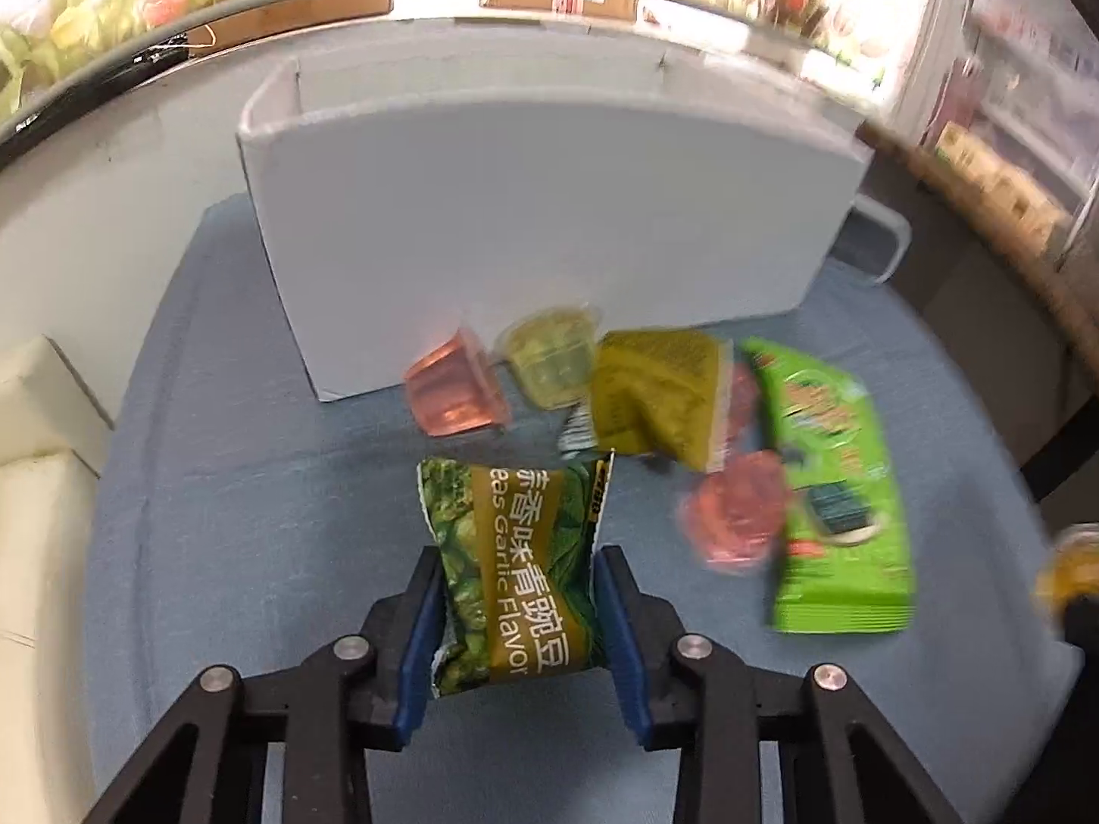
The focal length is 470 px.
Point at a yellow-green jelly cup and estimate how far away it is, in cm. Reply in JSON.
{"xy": [550, 358], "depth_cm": 17.9}
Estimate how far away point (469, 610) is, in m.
0.097
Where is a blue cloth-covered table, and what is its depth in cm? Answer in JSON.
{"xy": [266, 483], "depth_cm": 16.2}
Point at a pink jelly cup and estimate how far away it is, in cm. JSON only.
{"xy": [455, 395], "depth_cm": 16.4}
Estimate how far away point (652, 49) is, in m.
0.261
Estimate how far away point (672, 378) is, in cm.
16.4
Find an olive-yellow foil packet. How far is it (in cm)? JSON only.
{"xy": [657, 399], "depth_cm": 15.7}
